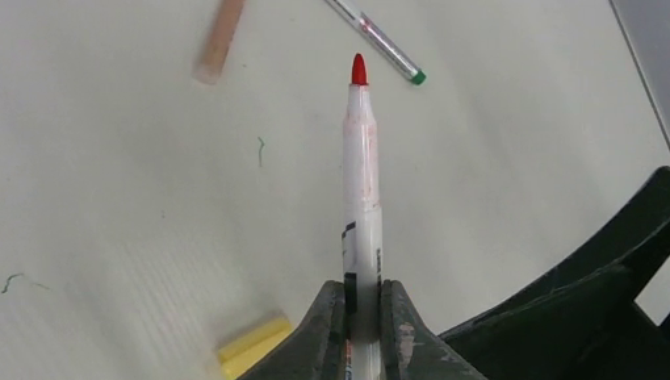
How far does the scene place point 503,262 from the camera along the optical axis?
0.39 m

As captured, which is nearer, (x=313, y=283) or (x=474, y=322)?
(x=474, y=322)

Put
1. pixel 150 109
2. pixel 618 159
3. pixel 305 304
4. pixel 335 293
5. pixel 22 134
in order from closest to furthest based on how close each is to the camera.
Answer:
pixel 335 293
pixel 22 134
pixel 150 109
pixel 305 304
pixel 618 159

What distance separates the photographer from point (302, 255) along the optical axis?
12.68 inches

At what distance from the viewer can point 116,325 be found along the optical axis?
0.27 metres

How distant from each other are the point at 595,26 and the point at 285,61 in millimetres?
299

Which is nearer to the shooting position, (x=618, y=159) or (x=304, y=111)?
(x=304, y=111)

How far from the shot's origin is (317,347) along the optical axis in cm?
9.6

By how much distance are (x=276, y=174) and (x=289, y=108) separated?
0.04m

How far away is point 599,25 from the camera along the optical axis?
0.48 metres

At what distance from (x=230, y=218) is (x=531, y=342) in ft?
0.56

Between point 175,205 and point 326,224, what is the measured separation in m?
0.09

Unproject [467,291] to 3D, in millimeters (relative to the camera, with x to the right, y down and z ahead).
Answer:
(89, 68, 373)

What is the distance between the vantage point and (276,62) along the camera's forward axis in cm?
33.3

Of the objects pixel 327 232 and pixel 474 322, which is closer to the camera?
pixel 474 322

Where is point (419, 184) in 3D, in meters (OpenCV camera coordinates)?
(0.055, -0.003, 0.368)

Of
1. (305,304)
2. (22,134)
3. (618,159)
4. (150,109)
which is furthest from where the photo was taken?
(618,159)

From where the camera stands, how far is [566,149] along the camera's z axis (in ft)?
1.45

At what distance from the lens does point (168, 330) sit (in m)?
0.28

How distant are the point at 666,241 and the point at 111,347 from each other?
0.790 ft

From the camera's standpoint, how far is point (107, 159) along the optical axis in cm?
28.2

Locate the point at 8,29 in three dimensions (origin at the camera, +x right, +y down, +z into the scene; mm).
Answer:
(-148, -73, 271)

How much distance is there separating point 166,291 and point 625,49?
442mm
